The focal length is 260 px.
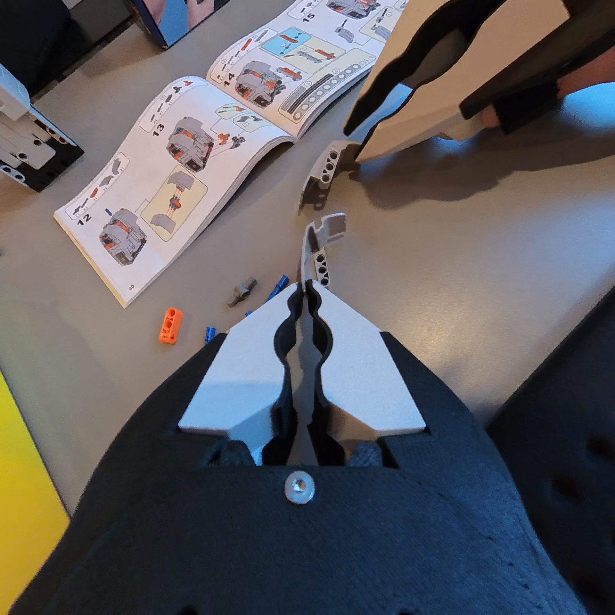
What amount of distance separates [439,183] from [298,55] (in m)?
0.170

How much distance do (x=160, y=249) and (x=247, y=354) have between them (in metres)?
0.155

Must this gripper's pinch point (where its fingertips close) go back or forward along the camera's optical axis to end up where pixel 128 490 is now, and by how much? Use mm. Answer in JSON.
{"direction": "back", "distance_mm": 99}

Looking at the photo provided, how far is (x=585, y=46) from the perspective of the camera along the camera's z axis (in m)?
0.098

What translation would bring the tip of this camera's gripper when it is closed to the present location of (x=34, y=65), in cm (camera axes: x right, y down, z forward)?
(-30.0, -25.2, 13.1)

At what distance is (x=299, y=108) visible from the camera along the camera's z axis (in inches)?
7.89

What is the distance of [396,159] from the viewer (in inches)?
7.26

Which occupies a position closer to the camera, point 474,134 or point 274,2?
point 474,134

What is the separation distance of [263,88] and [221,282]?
169 mm

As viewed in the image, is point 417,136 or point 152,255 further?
point 152,255

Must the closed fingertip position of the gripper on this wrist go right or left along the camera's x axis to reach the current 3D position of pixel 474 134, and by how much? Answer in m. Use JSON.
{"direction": "right", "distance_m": 0.108}

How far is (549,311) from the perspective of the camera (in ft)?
0.464

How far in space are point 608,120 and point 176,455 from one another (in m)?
0.291

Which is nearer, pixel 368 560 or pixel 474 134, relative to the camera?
pixel 368 560

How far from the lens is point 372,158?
0.166 m

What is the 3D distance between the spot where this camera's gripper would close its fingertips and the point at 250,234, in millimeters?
67

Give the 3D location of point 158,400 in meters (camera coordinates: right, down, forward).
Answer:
(-0.041, 0.026, 0.072)

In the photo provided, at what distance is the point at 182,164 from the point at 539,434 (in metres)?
0.276

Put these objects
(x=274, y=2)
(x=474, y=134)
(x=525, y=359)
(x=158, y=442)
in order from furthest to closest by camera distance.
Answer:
(x=274, y=2) → (x=474, y=134) → (x=525, y=359) → (x=158, y=442)

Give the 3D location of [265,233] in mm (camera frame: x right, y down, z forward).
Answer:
(-30, -53, 186)

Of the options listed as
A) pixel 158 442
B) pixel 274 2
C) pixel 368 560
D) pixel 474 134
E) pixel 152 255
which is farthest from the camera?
pixel 274 2

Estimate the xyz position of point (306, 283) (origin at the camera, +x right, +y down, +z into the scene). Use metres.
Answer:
(-0.001, -0.013, 0.136)

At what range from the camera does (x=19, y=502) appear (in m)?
0.139

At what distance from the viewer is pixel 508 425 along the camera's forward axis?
0.397 ft

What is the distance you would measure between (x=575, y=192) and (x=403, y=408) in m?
0.190

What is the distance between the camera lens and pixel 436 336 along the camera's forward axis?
148 millimetres

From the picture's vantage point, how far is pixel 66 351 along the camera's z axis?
187mm
